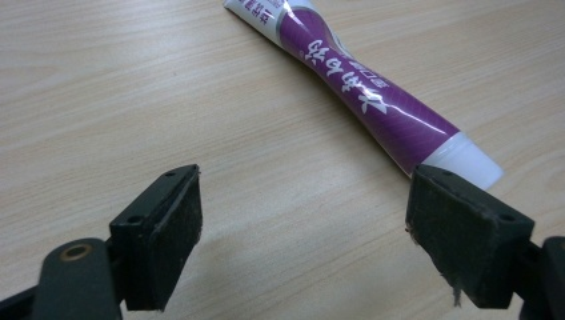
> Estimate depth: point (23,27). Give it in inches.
7.2 inches
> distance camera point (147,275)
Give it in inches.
2.5 inches
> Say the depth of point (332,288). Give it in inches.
4.6 inches
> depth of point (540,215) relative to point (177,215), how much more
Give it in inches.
2.4 inches
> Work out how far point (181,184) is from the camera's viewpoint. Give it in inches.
3.3 inches
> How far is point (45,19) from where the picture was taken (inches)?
7.4 inches
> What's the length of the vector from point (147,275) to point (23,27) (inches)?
8.3 inches
